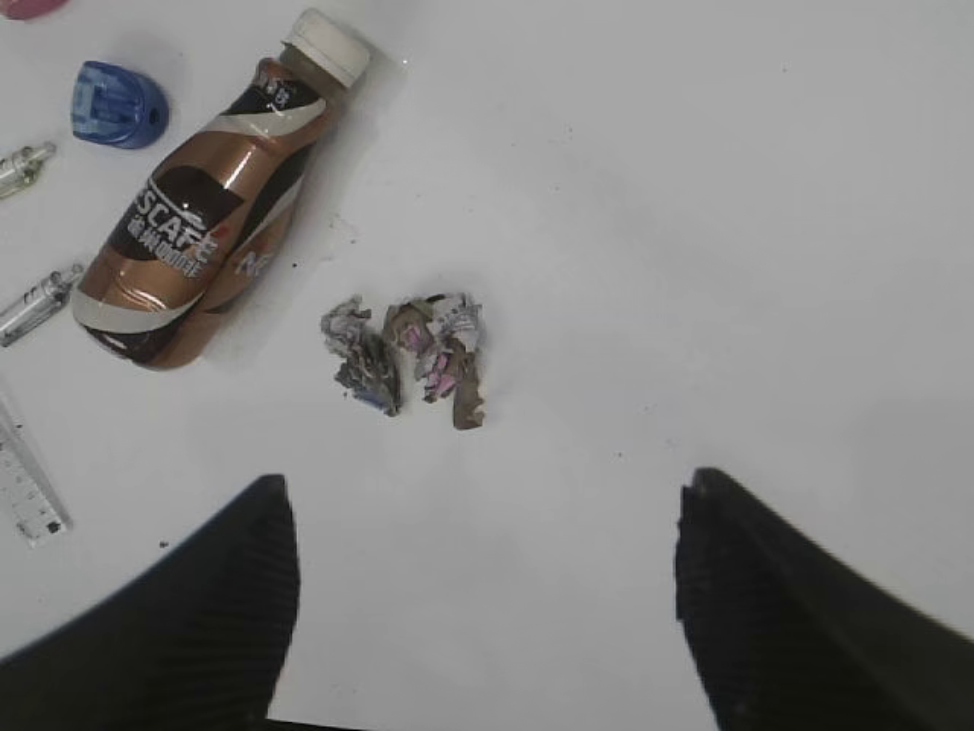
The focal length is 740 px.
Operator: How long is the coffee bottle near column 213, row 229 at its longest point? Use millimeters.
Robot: Roughly 165mm at its longest.
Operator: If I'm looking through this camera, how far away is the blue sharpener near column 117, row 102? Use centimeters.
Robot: Close to 34.3cm.
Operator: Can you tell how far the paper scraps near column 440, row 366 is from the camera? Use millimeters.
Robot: It's 327mm away.
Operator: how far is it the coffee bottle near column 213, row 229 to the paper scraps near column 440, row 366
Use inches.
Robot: They're about 4.3in apart.
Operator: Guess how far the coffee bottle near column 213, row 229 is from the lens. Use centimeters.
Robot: The camera is 30.2cm from the coffee bottle near column 213, row 229.
